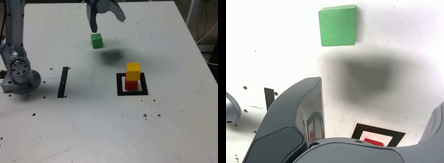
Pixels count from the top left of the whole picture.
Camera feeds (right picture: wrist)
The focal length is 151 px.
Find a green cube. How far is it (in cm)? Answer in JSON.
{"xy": [338, 25], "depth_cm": 16.7}
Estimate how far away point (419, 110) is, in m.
0.258
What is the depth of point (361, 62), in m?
0.227
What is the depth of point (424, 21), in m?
0.184
